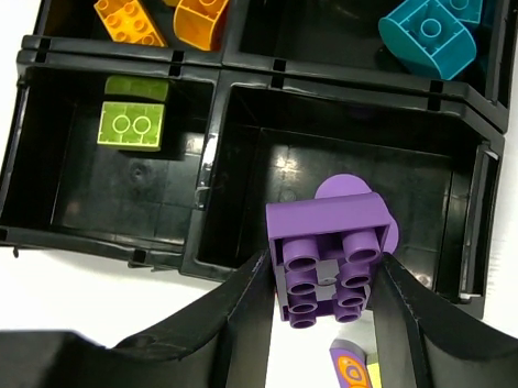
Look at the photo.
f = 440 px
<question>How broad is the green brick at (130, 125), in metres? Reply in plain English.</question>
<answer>Side to side, the width of the green brick at (130, 125) is about 0.03 metres.</answer>
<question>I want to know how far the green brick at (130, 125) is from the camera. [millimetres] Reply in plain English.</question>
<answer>From the lens, the green brick at (130, 125) is about 314 millimetres away.</answer>
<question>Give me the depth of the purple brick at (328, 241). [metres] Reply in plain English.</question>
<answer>The depth of the purple brick at (328, 241) is 0.12 metres.</answer>
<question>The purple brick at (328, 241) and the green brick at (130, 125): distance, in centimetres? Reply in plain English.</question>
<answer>The direct distance between the purple brick at (328, 241) and the green brick at (130, 125) works out to 25 centimetres.</answer>
